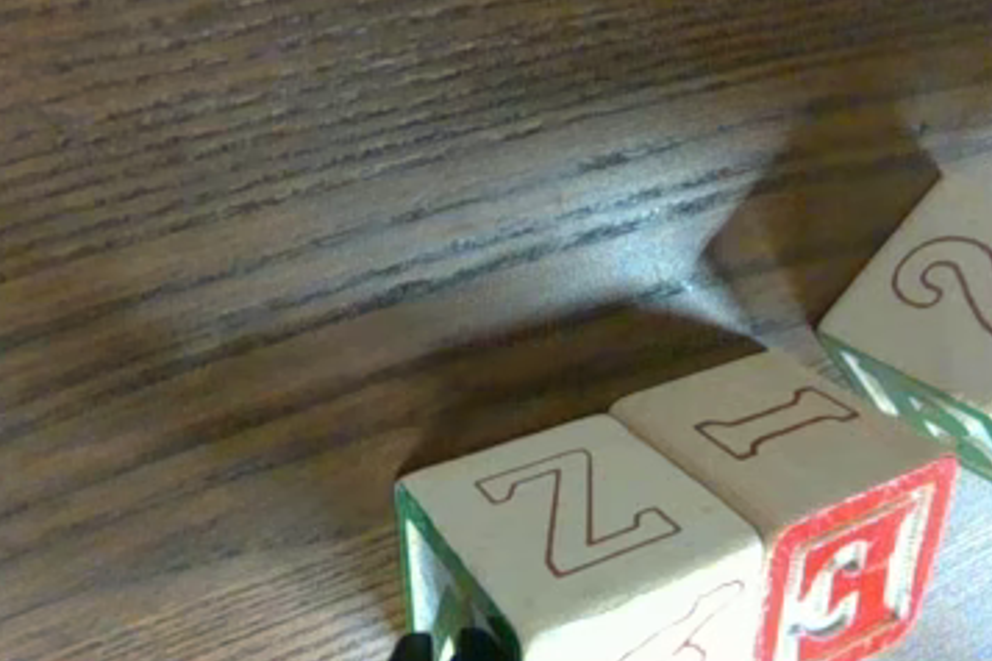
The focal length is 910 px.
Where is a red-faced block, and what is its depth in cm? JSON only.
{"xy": [835, 481], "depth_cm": 10.3}
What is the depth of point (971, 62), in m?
0.125
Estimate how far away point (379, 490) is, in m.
0.108
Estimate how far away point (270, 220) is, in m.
0.088
